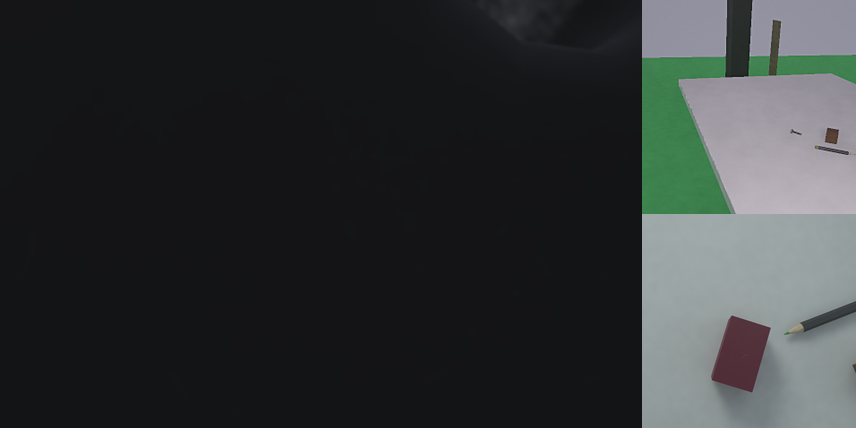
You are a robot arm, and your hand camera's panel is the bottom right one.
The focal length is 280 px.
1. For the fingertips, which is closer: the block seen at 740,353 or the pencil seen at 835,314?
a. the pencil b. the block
b.
